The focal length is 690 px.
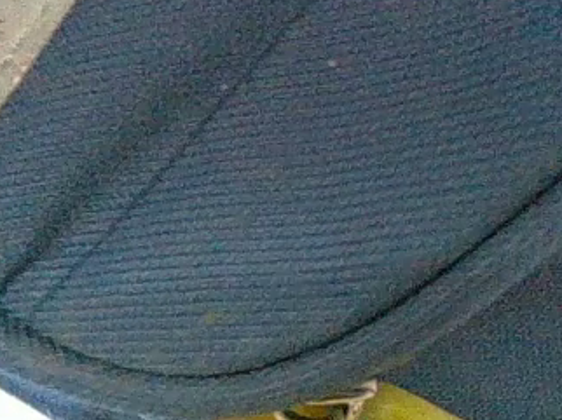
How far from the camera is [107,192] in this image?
7.7 centimetres

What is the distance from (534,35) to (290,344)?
0.041 m

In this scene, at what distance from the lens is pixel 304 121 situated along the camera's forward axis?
2.88 inches

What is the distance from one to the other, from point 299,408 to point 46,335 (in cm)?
3.0

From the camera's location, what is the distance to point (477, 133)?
69 millimetres

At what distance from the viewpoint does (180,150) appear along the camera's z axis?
0.075 metres

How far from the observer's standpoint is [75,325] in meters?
0.078

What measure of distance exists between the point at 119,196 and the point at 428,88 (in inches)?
1.40

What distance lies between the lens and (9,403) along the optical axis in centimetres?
23.4

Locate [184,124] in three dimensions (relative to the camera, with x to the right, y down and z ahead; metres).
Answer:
(-0.010, -0.009, 0.075)

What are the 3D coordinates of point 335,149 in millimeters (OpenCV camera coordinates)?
(6, -7, 73)

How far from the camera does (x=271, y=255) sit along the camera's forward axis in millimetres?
73

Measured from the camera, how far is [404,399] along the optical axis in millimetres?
86
